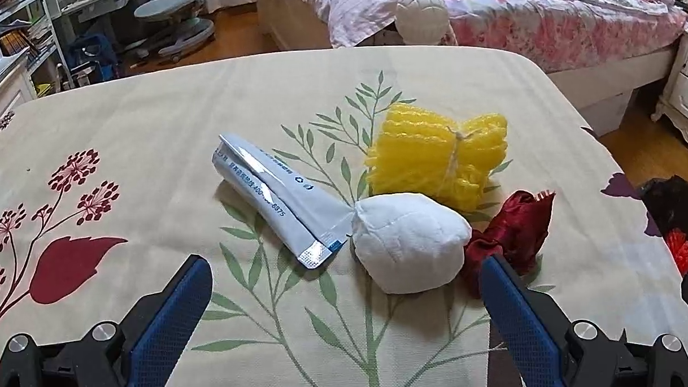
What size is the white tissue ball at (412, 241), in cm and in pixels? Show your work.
True size ≈ 4.3 cm
Opposite edges: (412, 194), (412, 293)
Apparent size = 293 - 194 = 99 px
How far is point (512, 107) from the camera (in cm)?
26.7
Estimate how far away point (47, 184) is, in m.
0.217
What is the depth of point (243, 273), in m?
0.162
